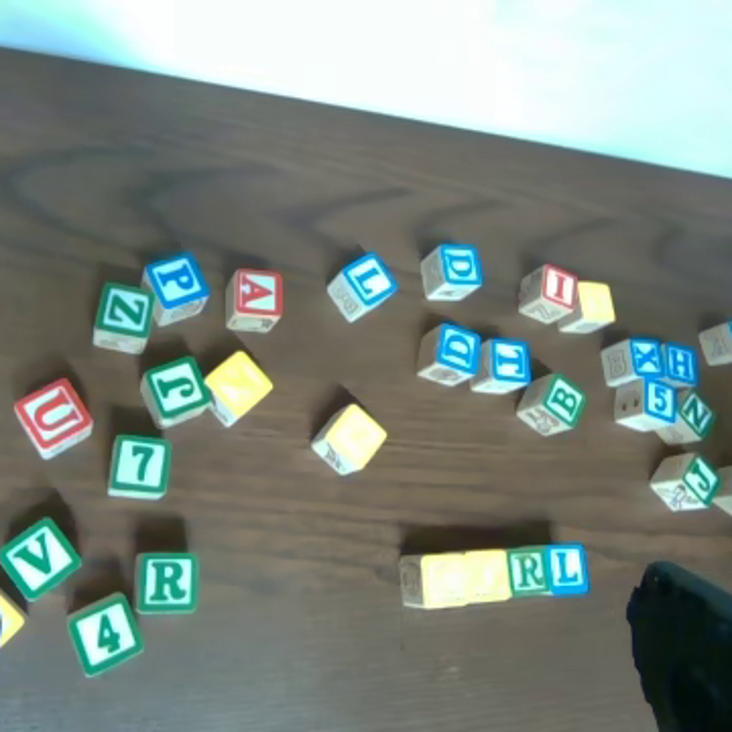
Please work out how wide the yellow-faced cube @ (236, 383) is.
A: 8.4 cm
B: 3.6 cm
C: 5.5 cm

B: 3.6 cm

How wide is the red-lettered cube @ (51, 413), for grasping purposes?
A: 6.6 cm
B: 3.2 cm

B: 3.2 cm

